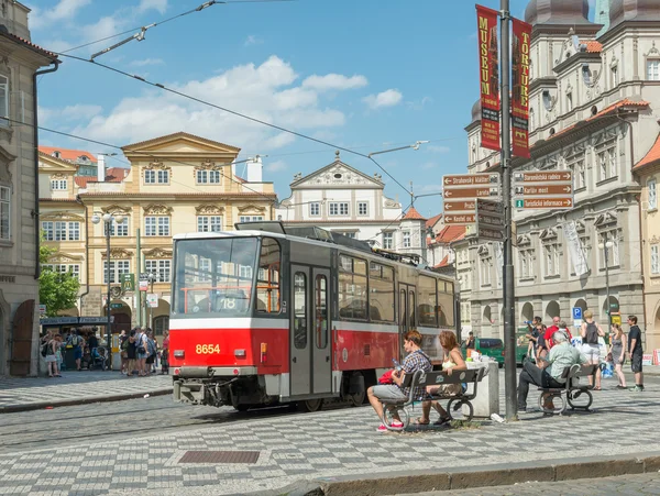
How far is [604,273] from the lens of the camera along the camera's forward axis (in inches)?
2325

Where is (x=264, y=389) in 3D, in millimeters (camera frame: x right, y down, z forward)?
(-1103, 2391, 17109)

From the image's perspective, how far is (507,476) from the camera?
9.55 meters

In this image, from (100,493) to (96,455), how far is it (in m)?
2.43

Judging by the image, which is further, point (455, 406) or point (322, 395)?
point (322, 395)

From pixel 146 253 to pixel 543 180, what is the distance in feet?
213

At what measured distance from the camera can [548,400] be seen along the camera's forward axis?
16047mm

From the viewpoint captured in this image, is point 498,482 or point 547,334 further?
point 547,334

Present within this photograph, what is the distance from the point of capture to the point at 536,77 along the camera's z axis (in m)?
69.9

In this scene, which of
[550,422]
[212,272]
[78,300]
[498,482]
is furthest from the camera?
[78,300]

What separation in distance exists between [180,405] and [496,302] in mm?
58974

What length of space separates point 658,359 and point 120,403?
31212 mm

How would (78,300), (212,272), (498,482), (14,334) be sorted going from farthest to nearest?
(78,300) > (14,334) > (212,272) > (498,482)

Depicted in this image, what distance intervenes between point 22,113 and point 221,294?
19.5 metres

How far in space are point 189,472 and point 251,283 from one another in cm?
746

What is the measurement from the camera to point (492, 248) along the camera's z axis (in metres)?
79.2

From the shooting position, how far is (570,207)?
15.4 m

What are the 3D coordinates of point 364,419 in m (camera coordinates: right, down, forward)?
(0.52, 2.59, 15.34)

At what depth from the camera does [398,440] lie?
12.2 meters

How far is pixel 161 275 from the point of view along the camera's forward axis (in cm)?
7700

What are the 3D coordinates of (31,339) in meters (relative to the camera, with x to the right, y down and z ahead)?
(-9.77, 2.99, 33.22)

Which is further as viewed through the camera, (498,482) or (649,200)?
(649,200)

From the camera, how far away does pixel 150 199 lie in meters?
78.1
